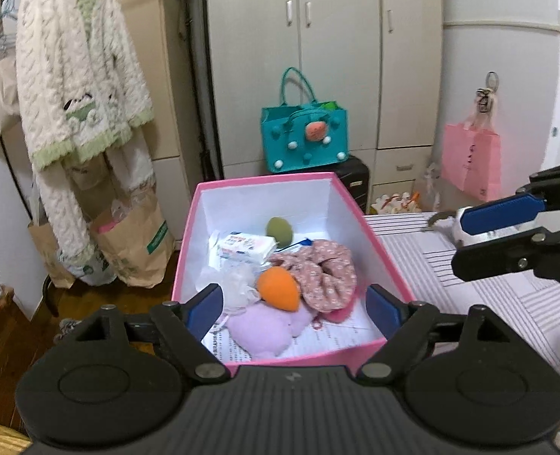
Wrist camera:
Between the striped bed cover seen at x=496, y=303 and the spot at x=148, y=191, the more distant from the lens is the spot at x=148, y=191.
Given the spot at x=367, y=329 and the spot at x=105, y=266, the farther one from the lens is the spot at x=105, y=266.
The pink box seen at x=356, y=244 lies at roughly 13.3in from the camera.
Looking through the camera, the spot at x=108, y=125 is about 28.3in away.
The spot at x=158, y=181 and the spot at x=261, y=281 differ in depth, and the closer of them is the spot at x=261, y=281.
